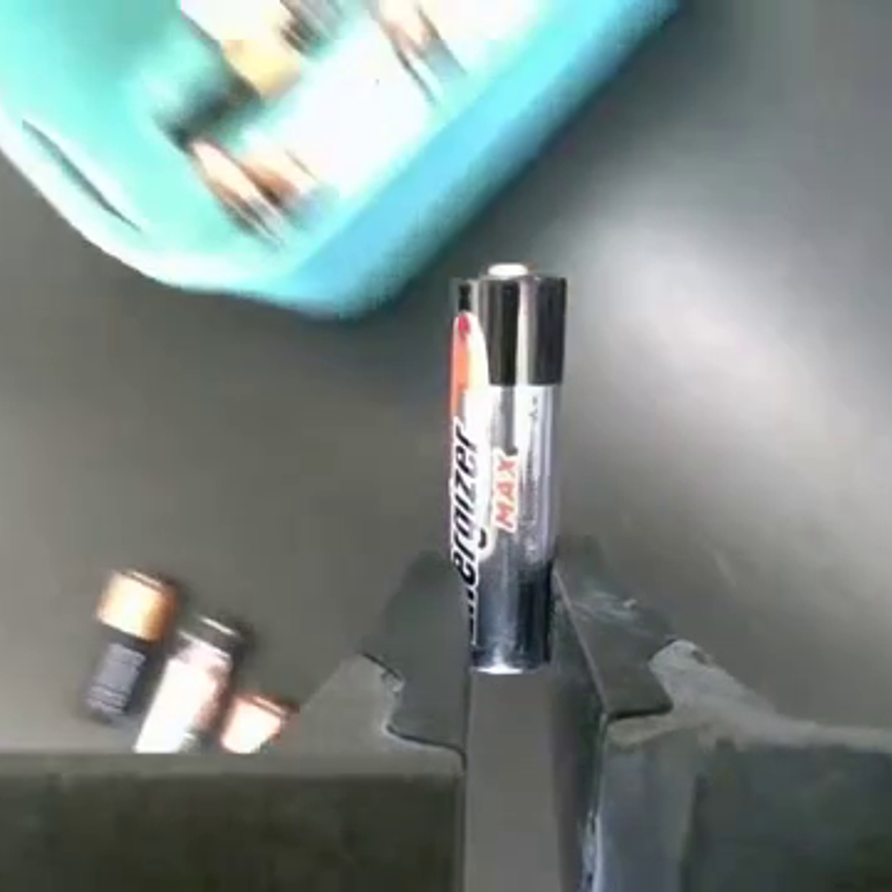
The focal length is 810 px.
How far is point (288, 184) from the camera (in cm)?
24.5
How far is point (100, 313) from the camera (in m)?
0.278
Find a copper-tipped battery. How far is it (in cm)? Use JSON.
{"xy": [139, 603], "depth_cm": 25.5}
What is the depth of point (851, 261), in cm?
20.8
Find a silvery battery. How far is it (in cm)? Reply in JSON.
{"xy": [509, 345], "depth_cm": 9.2}
